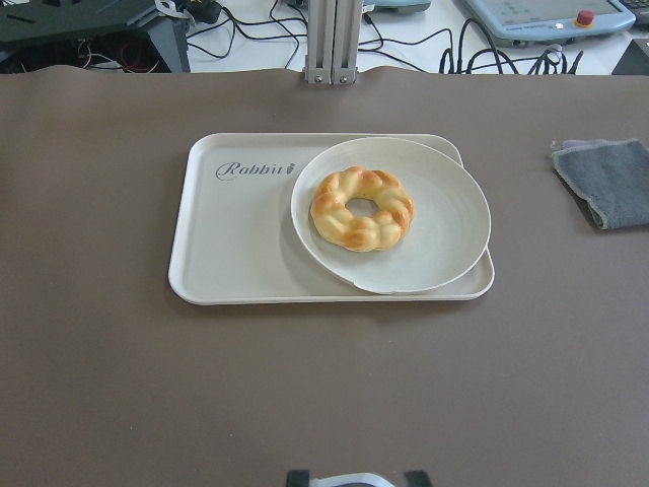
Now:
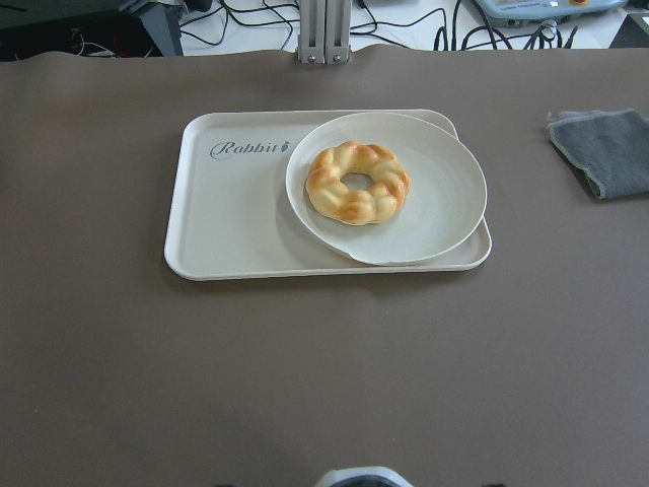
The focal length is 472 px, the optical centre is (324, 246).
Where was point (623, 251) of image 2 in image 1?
[624, 284]
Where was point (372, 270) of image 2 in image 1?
[375, 298]
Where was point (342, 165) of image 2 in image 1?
[347, 191]
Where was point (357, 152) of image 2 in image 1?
[362, 178]
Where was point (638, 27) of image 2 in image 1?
[642, 52]
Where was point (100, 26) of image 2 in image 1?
[108, 40]
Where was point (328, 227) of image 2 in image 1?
[332, 253]
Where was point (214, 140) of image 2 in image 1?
[220, 160]
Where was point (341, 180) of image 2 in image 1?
[346, 205]
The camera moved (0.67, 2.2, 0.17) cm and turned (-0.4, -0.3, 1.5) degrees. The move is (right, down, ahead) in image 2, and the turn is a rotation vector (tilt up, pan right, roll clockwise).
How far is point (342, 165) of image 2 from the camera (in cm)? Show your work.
Same point in image 1: (347, 191)
Lens distortion: small
Without the rotation = (347, 191) rotated by (0.4, 0.3, -1.5) degrees = (348, 187)
Disparity in y = 187 - 165 = 22 px
Pixels from centre = 187 - 246 = -59 px
Depth = (focal length * move down - pixels from centre * move ahead) / disparity = (472 * 2.2 - (-59) * 0.17) / 22 = (1038.4 - (-10.03)) / 22 = 1048.43 / 22 = 47.7 cm
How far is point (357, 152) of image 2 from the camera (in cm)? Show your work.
Same point in image 1: (362, 178)
Lens distortion: small
Without the rotation = (362, 178) rotated by (0.4, 0.3, -1.5) degrees = (363, 174)
Disparity in y = 174 - 152 = 22 px
Pixels from centre = 174 - 246 = -72 px
Depth = (focal length * move down - pixels from centre * move ahead) / disparity = (472 * 2.2 - (-72) * 0.17) / 22 = (1038.4 - (-12.24)) / 22 = 1050.64 / 22 = 47.8 cm
